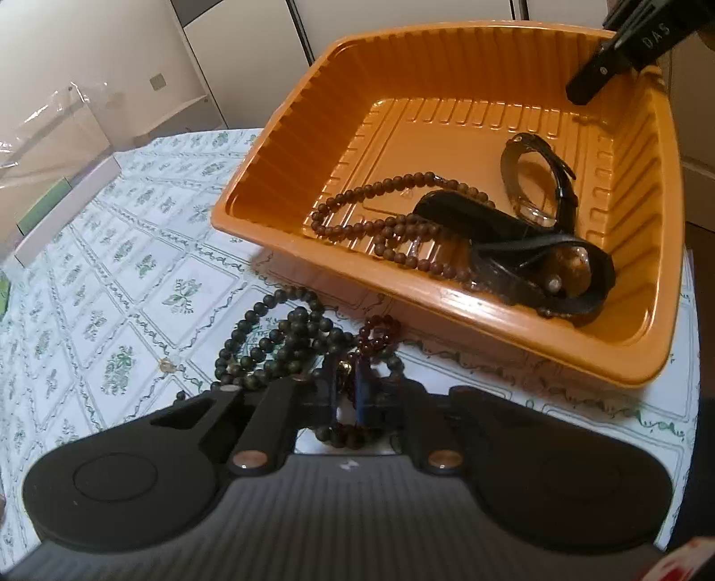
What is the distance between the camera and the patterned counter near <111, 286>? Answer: ~29.9 centimeters
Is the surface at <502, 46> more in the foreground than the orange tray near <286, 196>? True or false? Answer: true
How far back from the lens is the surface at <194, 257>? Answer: ~28.0 centimeters
